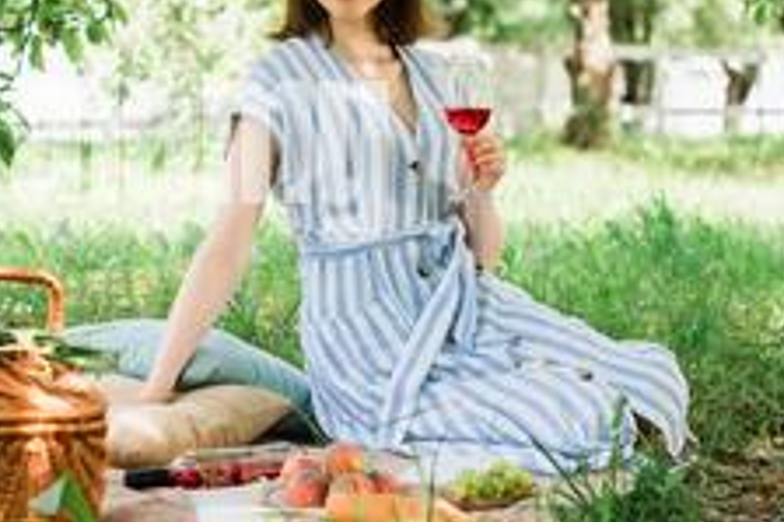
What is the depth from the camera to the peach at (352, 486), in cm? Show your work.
Edges: (328, 488), (375, 484)
Real size across the view: about 9.7 cm
Apparent size = sqrt((375 - 328)^2 + (488 - 484)^2) = 47 px
Focal length: about 2120 px
Distance = focal length * real size / apparent size = 2120 * 9.7 / 47 = 437.5 cm
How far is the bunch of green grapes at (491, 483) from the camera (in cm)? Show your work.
Edges: (451, 498), (532, 475)
Real size across the view: about 17.8 cm
Apparent size = sqrt((532 - 451)^2 + (498 - 475)^2) = 84 px
Distance = focal length * real size / apparent size = 2120 * 17.8 / 84 = 449.2 cm
